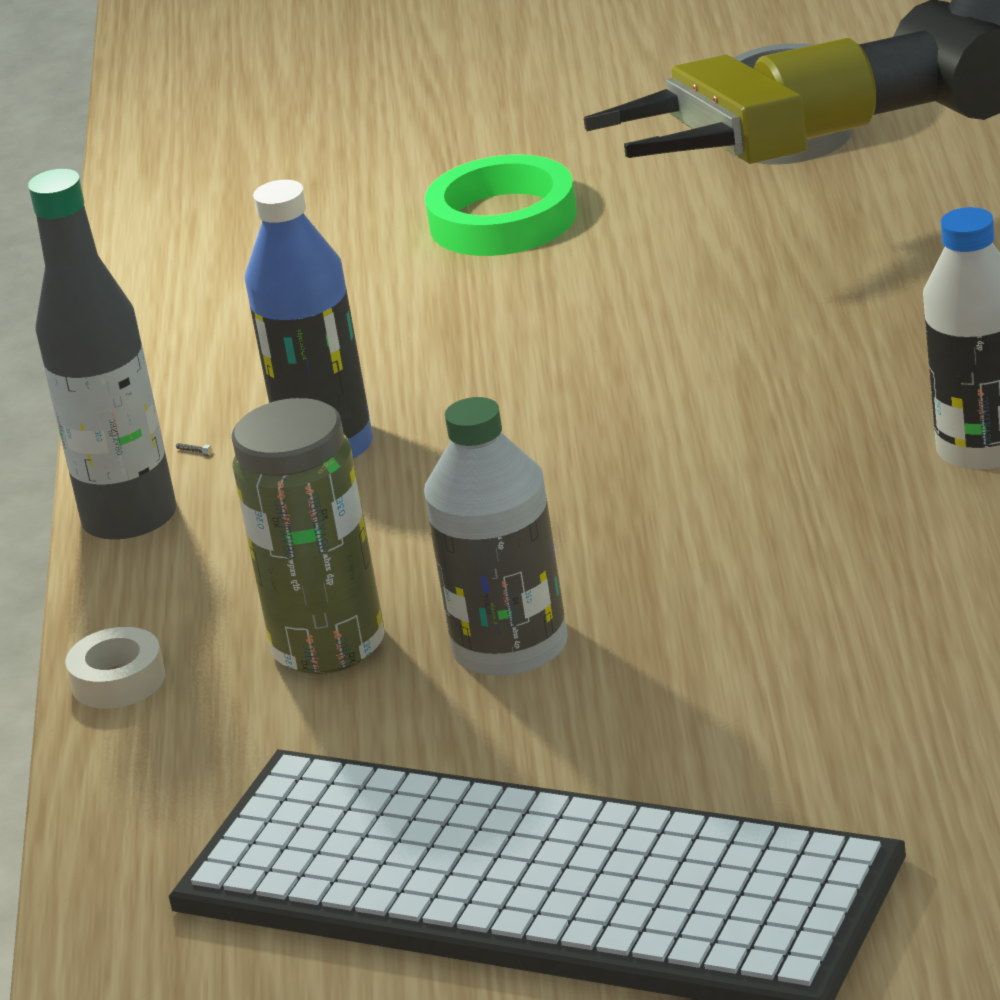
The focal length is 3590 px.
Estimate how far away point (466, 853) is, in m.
1.85
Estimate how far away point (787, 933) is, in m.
1.76
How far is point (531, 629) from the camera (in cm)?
199.8
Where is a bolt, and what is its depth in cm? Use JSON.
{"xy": [203, 450], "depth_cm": 225.7}
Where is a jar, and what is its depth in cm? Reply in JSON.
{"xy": [307, 535], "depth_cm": 198.0}
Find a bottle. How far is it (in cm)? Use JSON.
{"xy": [97, 373], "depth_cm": 212.8}
